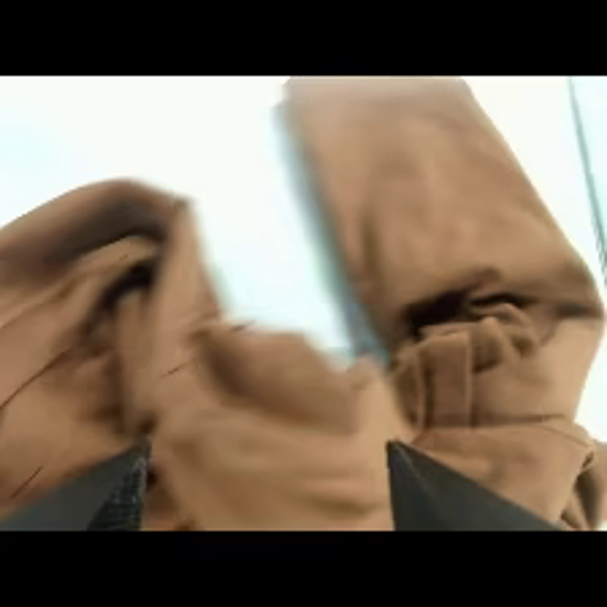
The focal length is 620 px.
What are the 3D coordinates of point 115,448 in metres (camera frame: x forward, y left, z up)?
(0.250, 0.060, -0.045)

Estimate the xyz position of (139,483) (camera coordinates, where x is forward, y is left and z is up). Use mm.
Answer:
(182, 36, -43)

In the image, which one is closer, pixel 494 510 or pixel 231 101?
pixel 494 510

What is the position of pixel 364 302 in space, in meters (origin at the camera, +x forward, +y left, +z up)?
(0.333, -0.054, 0.019)

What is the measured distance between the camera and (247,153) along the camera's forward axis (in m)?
0.343

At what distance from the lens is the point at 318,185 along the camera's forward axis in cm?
33.9

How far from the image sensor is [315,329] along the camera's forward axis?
32.9 cm

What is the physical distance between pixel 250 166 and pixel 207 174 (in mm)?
25

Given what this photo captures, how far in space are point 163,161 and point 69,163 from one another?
0.048m

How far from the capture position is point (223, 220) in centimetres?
33.2

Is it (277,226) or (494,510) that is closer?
(494,510)

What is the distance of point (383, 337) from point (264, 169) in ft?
0.371

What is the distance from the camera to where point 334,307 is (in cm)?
33.4

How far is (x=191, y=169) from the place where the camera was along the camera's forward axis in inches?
13.15

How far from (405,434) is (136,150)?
0.658 ft

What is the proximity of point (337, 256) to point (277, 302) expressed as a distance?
0.043 m

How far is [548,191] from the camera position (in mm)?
380

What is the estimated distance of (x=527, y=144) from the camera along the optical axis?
38.4 centimetres

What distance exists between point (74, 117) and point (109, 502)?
9.31 inches

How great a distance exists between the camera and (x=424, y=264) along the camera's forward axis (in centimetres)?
32.2
